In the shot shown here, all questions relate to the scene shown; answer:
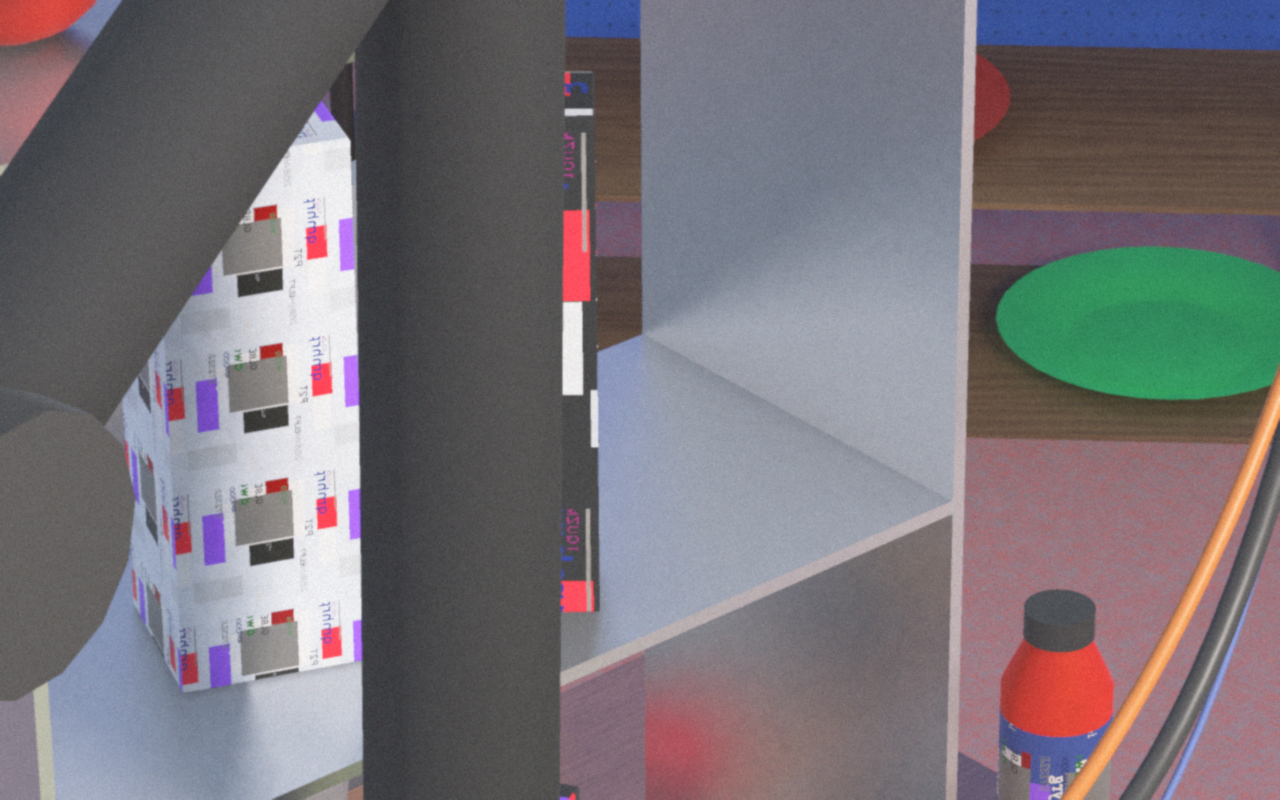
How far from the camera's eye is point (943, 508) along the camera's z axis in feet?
6.725

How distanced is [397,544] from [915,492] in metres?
0.352

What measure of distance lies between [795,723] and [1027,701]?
14.9cm

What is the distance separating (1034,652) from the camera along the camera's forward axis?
2284 mm

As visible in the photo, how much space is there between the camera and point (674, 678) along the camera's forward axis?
2.231m

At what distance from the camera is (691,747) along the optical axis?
223.7cm

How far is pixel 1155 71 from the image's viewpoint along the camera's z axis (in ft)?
14.012

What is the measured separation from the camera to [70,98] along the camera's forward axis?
156.6 cm

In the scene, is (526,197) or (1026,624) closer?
(526,197)

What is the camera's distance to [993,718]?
3.805m

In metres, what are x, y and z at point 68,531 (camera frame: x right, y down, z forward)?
(-0.158, 0.036, 1.522)

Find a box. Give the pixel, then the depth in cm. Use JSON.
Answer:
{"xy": [257, 441], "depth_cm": 189.6}

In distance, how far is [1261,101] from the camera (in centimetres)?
422.2

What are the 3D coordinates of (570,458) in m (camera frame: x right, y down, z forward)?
(-0.025, 0.021, 1.950)

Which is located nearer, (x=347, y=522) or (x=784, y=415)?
(x=347, y=522)

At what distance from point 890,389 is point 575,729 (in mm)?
419

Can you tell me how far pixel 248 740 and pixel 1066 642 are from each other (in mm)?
486

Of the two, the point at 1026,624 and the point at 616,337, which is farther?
the point at 616,337
